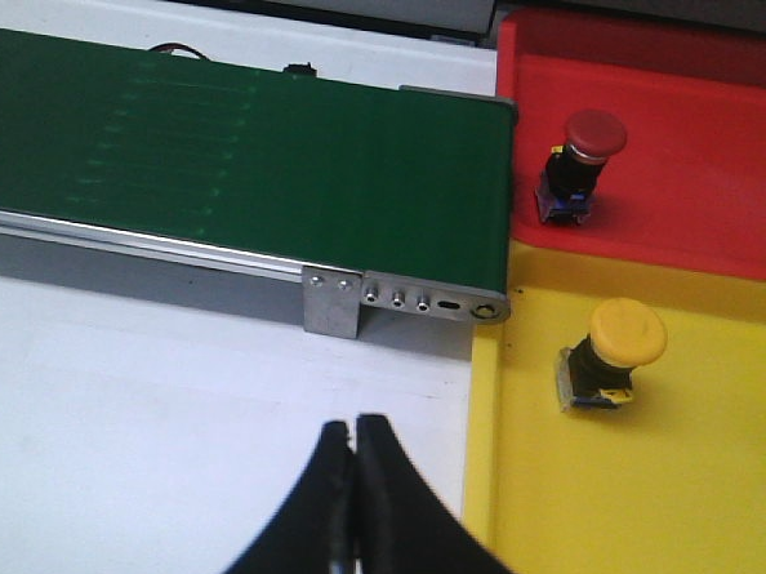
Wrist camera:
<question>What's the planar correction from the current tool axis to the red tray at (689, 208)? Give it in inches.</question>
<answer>right by 9.5 in and down by 1.3 in</answer>
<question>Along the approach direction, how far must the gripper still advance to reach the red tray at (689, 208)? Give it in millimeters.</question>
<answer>361 mm</answer>
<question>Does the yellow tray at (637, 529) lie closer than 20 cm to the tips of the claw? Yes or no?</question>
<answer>no</answer>
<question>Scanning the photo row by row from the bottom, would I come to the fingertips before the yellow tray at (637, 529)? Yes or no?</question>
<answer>no</answer>
